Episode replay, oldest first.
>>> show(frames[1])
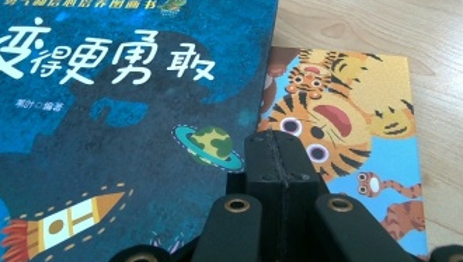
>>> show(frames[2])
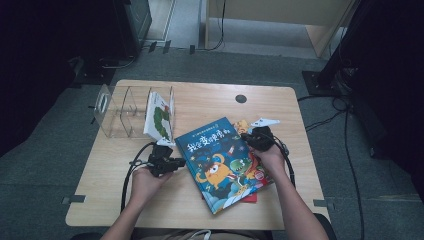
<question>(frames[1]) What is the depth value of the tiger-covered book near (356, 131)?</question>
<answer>11.9 cm.</answer>
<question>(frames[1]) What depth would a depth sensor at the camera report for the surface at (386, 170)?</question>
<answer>10.9 cm.</answer>
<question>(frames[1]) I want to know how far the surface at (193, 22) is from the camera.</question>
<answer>15.1 cm.</answer>
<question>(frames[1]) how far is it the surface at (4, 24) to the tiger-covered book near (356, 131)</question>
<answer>18.6 cm.</answer>
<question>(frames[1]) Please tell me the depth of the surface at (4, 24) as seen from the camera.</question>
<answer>16.8 cm.</answer>
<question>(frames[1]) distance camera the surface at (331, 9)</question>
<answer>18.8 cm.</answer>
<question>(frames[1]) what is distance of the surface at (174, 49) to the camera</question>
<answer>14.3 cm.</answer>
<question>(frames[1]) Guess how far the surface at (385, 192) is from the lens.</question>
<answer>10.5 cm.</answer>
